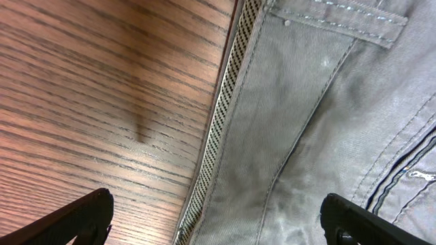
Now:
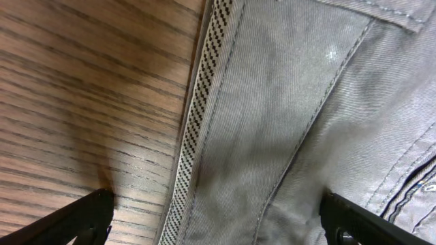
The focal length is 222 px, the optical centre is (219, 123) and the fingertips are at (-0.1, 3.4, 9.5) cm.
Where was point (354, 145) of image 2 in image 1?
[347, 135]
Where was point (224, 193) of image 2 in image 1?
[241, 167]
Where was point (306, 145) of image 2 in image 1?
[306, 132]
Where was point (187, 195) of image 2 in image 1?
[214, 166]
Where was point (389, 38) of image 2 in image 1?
[368, 52]
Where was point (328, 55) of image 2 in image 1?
[323, 63]
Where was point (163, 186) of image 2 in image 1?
[192, 162]
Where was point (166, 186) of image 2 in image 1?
[195, 163]
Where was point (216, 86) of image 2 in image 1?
[238, 85]
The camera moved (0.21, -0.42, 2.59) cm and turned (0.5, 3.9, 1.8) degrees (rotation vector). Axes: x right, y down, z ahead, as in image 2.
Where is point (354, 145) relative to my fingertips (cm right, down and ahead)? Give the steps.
In image 1: (347, 135)
Lens distortion: small
Corrected for the turn = (347, 135) rotated by (-0.5, -3.9, -1.8) degrees = (328, 133)
Parallax in x = 328 − 354 = -26 px
Pixels from centre = 328 − 219 = 109 px
Depth = (focal length × move right − pixels from centre × move ahead) ÷ parallax = (222 × 0.21 − 109 × 2.59) ÷ (-26) = (46.62 − 282.31) ÷ (-26) = -235.69 ÷ (-26) = 9.1 cm
Right of the camera = (x − centre x) × depth ÷ focal length = (354 − 219) × 9.1 ÷ 222 = 5.5 cm
Down from the camera = (y − centre y) × depth ÷ focal length = (145 − 123) × 9.1 ÷ 222 = 0.9 cm
From the fingertips = (right, down, depth) − fingertips = (5.5, 0.9, 9.1) − (-0.1, 3.4, 9.5) = (5.6, -2.5, -0.4) cm
Between the fingers? no
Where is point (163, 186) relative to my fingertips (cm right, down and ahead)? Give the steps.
In image 1: (192, 162)
Lens distortion: small
Corrected for the turn = (192, 162) rotated by (-0.5, -3.9, -1.8) degrees = (178, 166)
Parallax in y = 166 − 186 = -20 px
Pixels from centre = 166 − 123 = 43 px
Depth = (focal length × move down − pixels from centre × move ahead) ÷ parallax = (222 × (-0.42) − 43 × 2.59) ÷ (-20) = (-93.24 − 111.37) ÷ (-20) = -204.61 ÷ (-20) = 10.2 cm
Right of the camera = (x − centre x) × depth ÷ focal length = (163 − 219) × 10.2 ÷ 222 = -2.6 cm
Down from the camera = (y − centre y) × depth ÷ focal length = (186 − 123) × 10.2 ÷ 222 = 2.9 cm
From the fingertips = (right, down, depth) − fingertips = (-2.6, 2.9, 10.2) − (-0.1, 3.4, 9.5) = (-2.5, -0.5, 0.7) cm
Between the fingers? maybe
